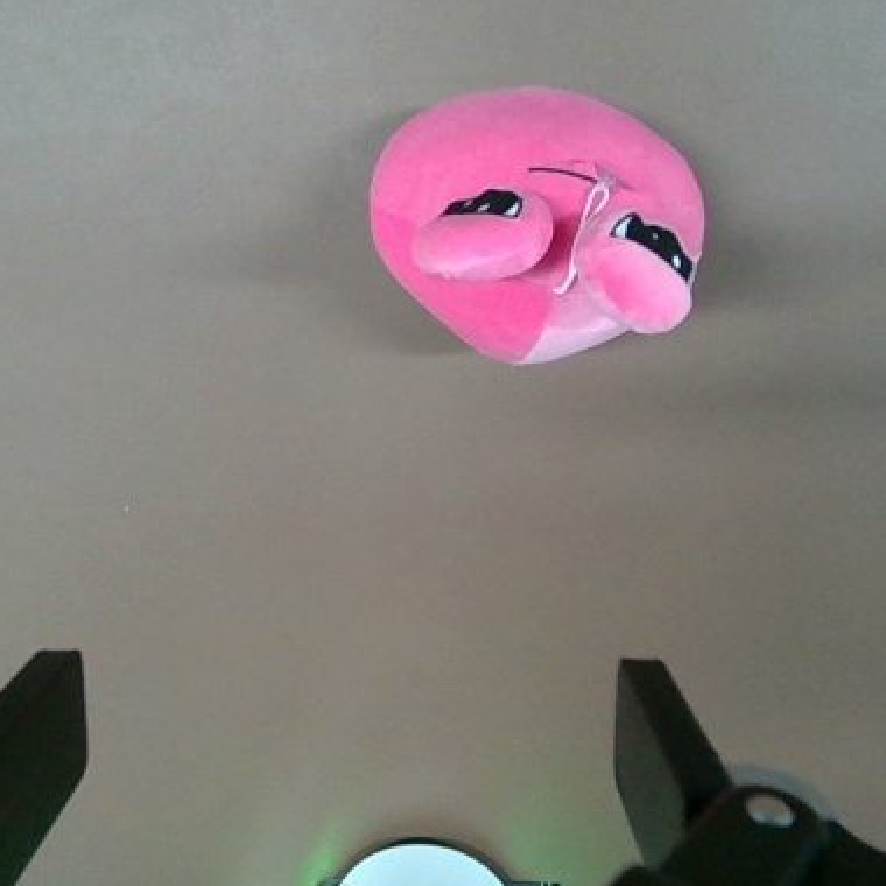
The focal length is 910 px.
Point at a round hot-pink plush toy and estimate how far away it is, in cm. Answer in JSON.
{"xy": [537, 218], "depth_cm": 39.0}
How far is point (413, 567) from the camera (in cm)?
63.3
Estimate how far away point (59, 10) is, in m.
0.559
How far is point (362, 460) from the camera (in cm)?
61.6
